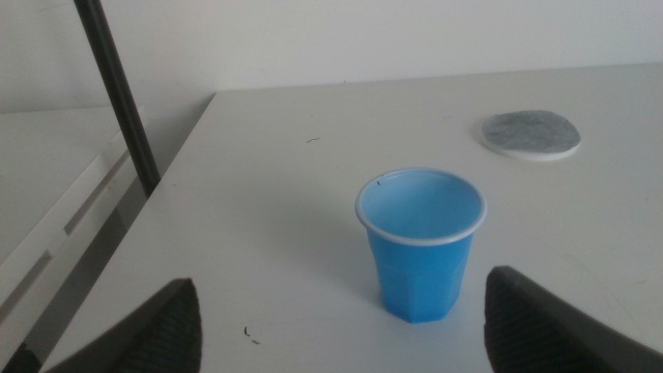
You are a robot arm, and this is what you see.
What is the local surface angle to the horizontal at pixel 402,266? 79°
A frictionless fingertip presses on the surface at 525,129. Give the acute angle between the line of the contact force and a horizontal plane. 89°
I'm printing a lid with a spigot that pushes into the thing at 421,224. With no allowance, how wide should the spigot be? 6 centimeters
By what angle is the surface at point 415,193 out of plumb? 3°
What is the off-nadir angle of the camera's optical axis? 57°
